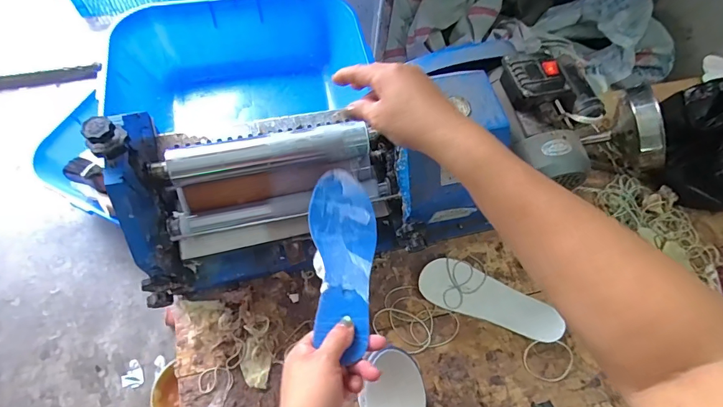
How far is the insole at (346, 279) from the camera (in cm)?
47.2
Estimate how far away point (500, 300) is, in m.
0.655
